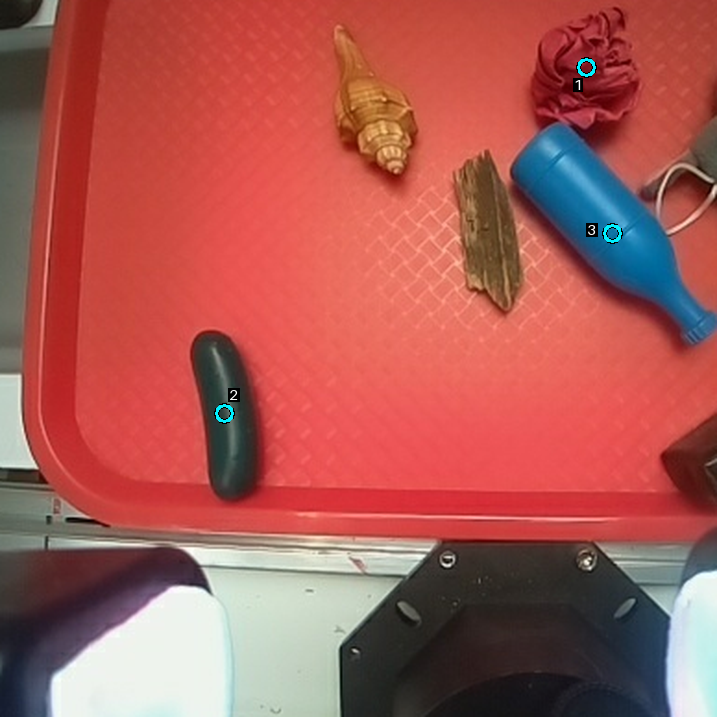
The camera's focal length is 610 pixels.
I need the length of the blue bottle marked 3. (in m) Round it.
about 0.11 m
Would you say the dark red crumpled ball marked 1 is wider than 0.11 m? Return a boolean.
false
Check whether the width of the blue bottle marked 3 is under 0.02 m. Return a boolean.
false
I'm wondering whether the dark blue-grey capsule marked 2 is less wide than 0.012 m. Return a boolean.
false
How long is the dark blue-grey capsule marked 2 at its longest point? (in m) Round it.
about 0.07 m
